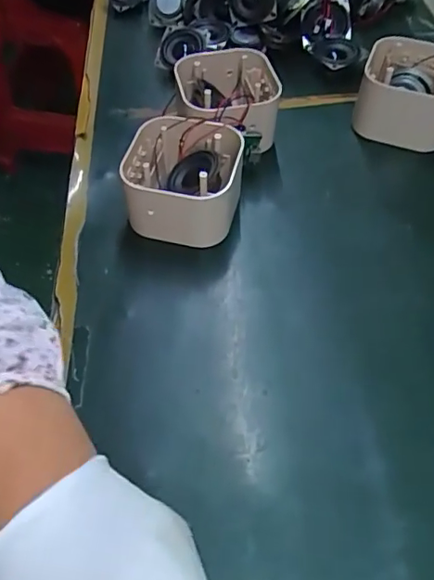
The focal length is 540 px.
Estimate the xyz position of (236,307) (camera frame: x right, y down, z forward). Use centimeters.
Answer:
(1.4, 1.2, 40.2)

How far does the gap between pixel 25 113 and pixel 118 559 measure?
1.341 meters

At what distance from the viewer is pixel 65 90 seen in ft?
5.137

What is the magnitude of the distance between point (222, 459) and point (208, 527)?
0.039 metres

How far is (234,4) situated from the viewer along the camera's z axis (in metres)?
0.575

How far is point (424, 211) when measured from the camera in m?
0.458

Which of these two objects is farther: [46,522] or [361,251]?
[361,251]

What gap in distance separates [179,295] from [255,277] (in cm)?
6.0

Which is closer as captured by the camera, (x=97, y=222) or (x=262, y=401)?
(x=262, y=401)

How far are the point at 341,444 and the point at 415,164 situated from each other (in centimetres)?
27.9

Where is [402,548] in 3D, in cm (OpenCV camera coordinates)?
(10.1, 14.2, 32.0)

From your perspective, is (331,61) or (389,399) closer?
(389,399)

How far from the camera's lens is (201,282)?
41.7 centimetres

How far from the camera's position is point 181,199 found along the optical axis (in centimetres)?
39.0

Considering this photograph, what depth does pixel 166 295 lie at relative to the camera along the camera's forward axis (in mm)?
409

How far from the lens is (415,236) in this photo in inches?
17.38

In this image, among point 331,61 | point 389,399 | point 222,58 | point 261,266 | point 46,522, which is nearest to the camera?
point 46,522

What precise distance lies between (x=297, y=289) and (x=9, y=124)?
1.190 meters

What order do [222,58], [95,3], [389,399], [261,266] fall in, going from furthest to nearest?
1. [95,3]
2. [222,58]
3. [261,266]
4. [389,399]

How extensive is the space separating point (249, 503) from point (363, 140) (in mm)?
339

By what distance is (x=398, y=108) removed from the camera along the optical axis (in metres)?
0.475

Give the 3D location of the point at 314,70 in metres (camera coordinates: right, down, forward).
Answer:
(0.105, -0.235, 0.564)

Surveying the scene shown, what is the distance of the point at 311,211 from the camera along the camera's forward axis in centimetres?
46.2
